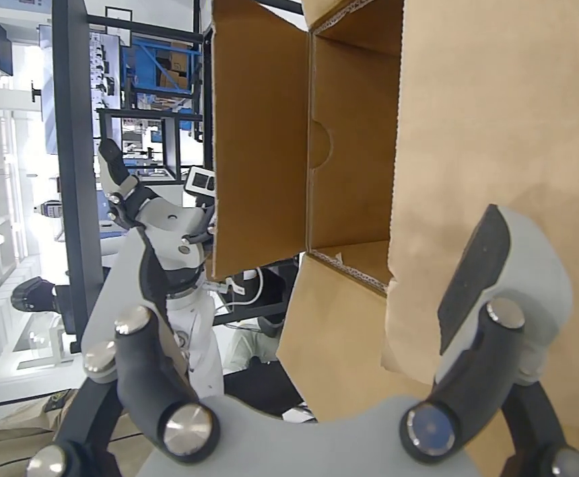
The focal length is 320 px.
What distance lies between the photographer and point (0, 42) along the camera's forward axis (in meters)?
2.58

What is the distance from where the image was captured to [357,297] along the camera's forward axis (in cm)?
27.7

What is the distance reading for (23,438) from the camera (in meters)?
0.80

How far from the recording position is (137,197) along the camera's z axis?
1.034ft

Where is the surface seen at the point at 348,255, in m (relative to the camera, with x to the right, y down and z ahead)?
(0.056, 0.020, 0.331)

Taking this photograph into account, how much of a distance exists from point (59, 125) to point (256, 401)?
895mm

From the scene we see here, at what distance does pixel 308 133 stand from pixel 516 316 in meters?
0.29

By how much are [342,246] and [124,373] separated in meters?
0.30

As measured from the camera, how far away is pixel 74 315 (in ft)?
2.37

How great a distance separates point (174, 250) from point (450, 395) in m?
0.30

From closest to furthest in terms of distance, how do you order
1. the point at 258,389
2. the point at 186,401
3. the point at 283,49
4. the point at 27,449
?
the point at 186,401
the point at 283,49
the point at 27,449
the point at 258,389

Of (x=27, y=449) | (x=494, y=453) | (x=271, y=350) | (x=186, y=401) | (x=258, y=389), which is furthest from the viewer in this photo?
(x=271, y=350)

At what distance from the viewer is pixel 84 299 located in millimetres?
714

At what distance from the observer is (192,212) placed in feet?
1.08

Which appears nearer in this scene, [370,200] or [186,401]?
[186,401]

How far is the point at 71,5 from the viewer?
55.5 centimetres

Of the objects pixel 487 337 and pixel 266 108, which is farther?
pixel 266 108

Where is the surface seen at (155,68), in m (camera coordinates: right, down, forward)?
(-1.180, -1.435, 2.707)

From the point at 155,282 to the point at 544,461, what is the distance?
0.10m

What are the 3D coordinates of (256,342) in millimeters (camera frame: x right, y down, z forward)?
(-171, 530, 1750)

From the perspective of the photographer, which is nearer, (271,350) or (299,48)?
(299,48)

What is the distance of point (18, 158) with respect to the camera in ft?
14.85

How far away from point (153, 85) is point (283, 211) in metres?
2.99
